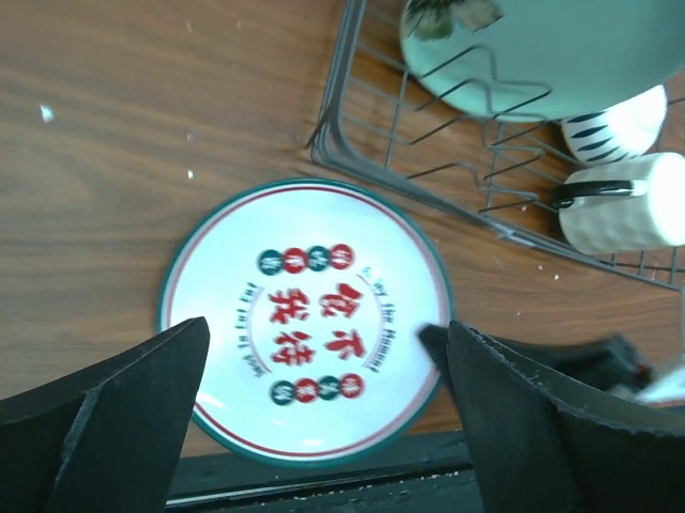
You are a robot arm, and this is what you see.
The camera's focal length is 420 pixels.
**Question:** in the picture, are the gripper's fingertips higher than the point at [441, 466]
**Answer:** Yes.

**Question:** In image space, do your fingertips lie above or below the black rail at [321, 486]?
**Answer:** Above.

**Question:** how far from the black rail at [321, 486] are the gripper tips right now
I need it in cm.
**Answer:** 23.7 cm.

